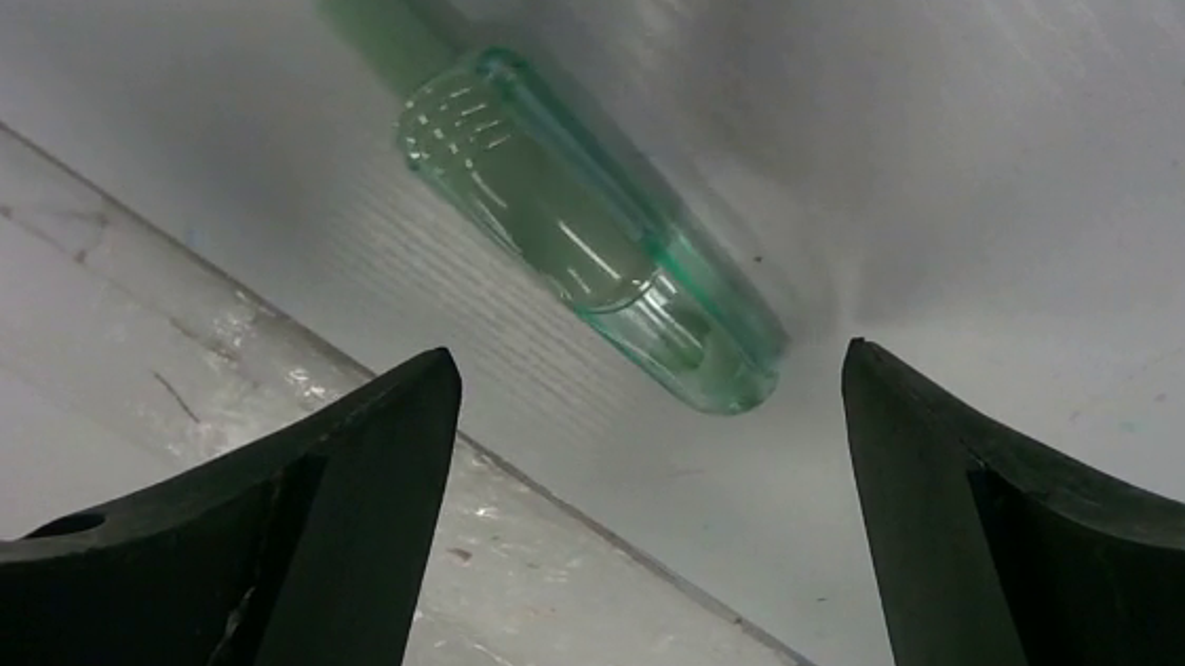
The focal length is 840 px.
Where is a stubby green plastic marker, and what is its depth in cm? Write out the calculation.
Location: (490, 140)
Edge pixels: (469, 216), (564, 108)
Size in the image = √((564 - 469)² + (216 - 108)²) = 144 px
Actual size ≈ 2.6 cm
Depth = focal length · actual size / size in the image = 840 · 2.6 / 144 = 15.2 cm
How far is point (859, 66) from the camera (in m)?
0.13
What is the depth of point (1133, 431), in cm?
16.3
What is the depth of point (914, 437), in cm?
10.2
